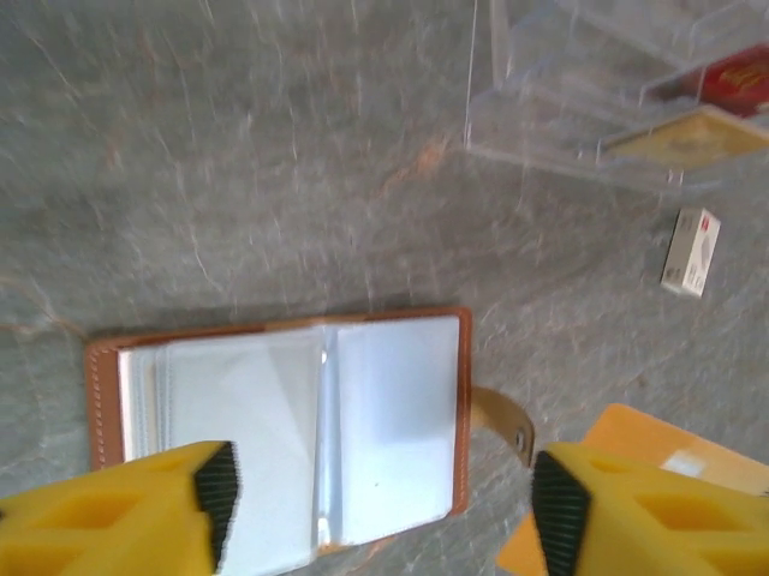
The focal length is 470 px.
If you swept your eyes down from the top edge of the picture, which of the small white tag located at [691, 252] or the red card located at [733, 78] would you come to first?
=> The red card
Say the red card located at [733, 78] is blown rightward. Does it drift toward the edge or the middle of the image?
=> The edge
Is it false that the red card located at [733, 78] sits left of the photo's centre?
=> Yes
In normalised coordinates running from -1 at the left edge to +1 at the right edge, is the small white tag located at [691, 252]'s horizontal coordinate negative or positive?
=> Positive
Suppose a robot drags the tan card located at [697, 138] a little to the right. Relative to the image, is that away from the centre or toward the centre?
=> Away from the centre
